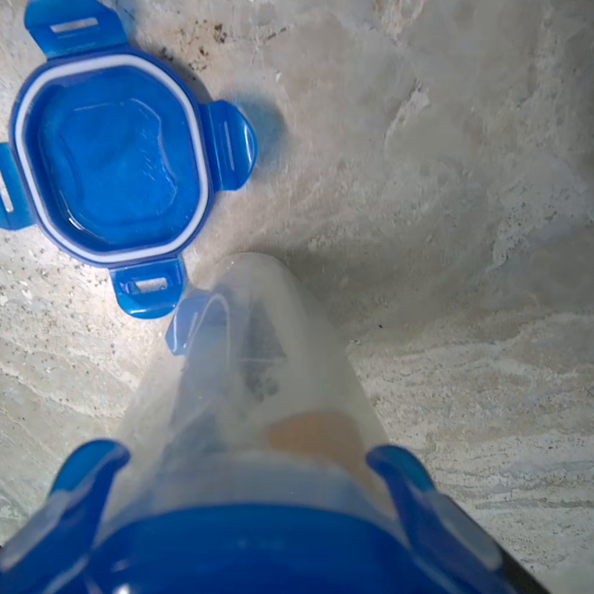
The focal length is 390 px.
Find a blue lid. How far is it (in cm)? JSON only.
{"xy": [113, 167], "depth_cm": 17.5}
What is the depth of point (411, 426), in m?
0.231
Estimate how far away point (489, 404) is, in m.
0.227
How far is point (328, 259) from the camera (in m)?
0.195
